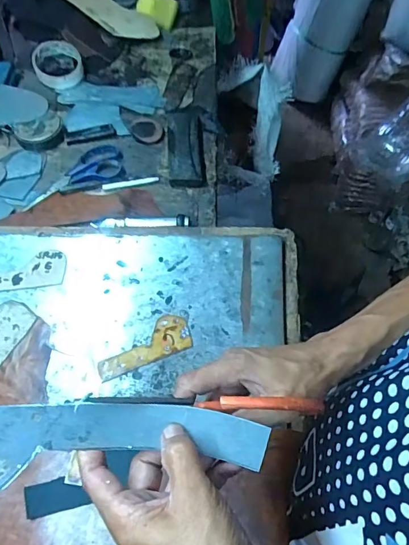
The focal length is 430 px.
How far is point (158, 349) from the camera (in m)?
0.53
